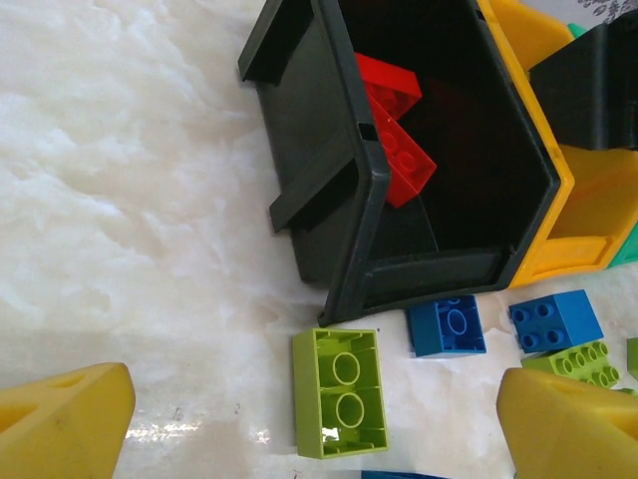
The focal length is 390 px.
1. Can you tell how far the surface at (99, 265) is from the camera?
15.0cm
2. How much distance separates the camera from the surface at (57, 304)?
13.9cm
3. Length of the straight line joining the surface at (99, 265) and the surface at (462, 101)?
20.1cm
